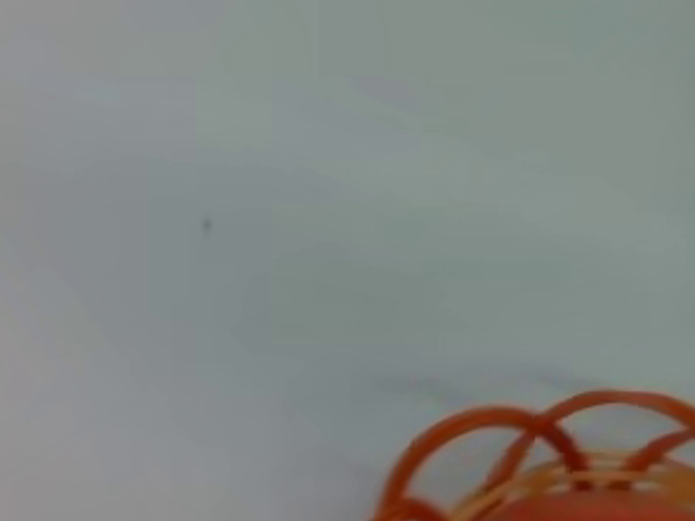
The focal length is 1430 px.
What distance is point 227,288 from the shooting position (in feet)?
1.13

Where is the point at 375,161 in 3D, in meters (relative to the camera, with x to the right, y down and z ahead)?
(0.007, -0.025, 0.367)

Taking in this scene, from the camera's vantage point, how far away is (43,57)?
385mm

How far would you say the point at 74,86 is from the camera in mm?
380

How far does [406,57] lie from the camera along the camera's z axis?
0.39 meters

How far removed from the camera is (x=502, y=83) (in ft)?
1.26

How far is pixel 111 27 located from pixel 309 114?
62mm

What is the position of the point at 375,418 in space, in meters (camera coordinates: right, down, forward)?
(0.006, 0.035, 0.323)

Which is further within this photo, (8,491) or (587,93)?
(587,93)

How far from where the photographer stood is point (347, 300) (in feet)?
1.12

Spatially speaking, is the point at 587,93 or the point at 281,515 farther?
the point at 587,93

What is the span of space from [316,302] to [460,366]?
0.04 m

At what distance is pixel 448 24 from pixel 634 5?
54 millimetres

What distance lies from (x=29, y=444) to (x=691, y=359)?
15.1 cm

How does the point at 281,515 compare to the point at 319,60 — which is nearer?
the point at 281,515

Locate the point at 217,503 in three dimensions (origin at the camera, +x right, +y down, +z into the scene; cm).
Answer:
(-2.8, 5.2, 31.1)

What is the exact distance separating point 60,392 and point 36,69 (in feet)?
0.33

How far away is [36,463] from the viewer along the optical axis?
31.6 cm

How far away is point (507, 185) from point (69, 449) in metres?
0.13

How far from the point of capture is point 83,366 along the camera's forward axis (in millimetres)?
330

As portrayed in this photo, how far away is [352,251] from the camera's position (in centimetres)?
35.0
